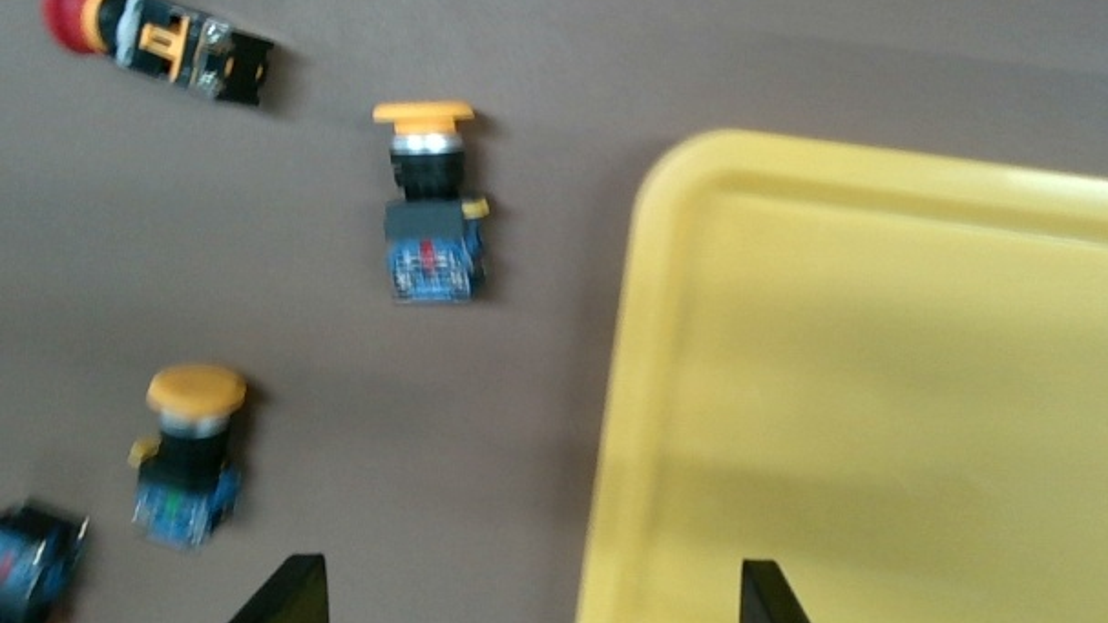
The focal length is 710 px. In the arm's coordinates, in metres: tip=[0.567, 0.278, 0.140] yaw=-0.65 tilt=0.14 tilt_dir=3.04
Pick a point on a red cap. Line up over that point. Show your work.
Red cap: pixel (73, 2)
Spot straight below the gripper: (600, 389)
Gap right in the image: about -0.196 m
Gap up in the image: about 0.160 m
Image right, in the arm's axes = (cos(yaw), sin(yaw)) = (cos(-0.65), sin(-0.65)) = (0.796, -0.605)
Image up, in the arm's axes = (-sin(yaw), cos(yaw)) = (0.605, 0.796)
Move = gap right * image right + gap up * image up = -0.196 * (0.796, -0.605) + 0.160 * (0.605, 0.796) = (-0.059, 0.246) m
Goal = tip + move = (0.567, 0.278) + (-0.059, 0.246) = (0.508, 0.524) m
Length of the move = sqrt((-0.059)^2 + 0.246^2) = 0.253 m
Lined up before the move (within 0.02 m)? 0.253 >= 0.02, so no
